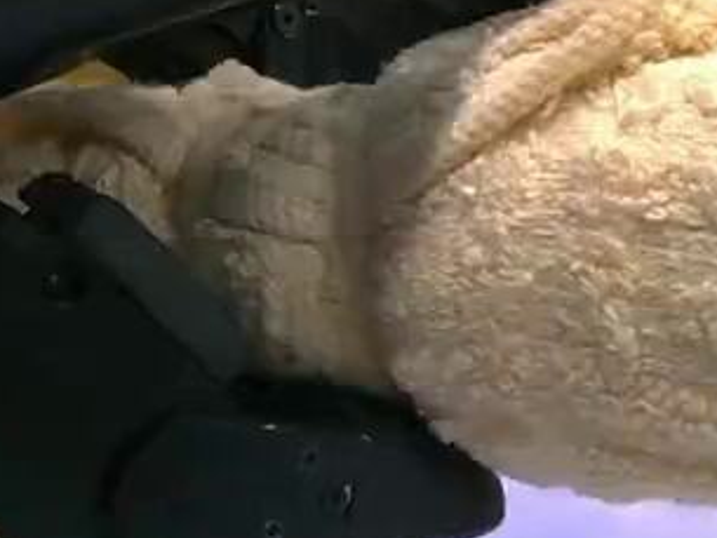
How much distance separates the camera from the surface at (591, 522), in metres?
I'd estimate 0.268 m.
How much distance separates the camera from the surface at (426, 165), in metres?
I'd estimate 0.097 m.
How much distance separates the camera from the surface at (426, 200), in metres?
I'd estimate 0.097 m.
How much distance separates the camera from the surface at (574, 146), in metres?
I'd estimate 0.091 m.
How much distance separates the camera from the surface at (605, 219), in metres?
I'd estimate 0.089 m.
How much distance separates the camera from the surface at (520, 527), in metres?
I'd estimate 0.264 m.
